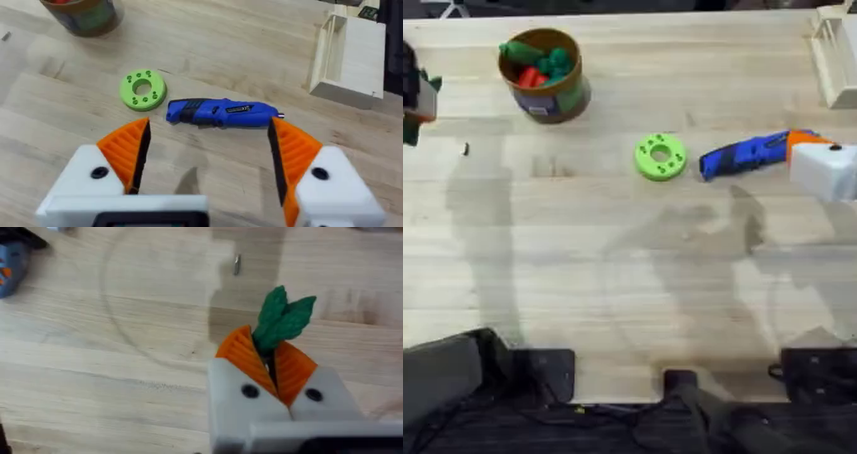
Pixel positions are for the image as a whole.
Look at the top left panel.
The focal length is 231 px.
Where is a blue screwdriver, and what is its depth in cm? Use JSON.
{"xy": [220, 113], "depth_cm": 41.0}
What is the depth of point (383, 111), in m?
0.461
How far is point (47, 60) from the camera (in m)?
0.500
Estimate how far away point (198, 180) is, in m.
0.405
